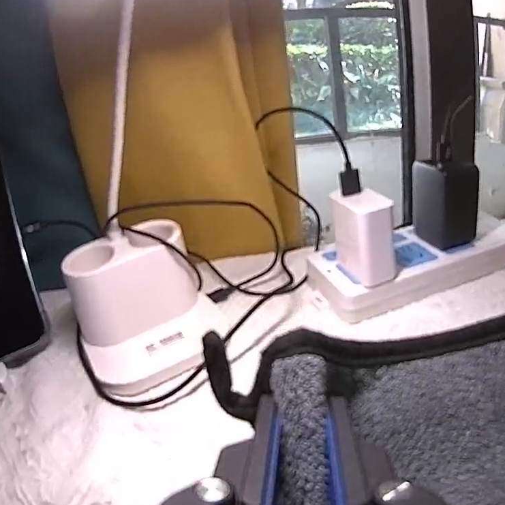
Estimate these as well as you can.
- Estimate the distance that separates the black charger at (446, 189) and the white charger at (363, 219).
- 3.2 inches
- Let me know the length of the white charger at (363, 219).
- 2.7 inches
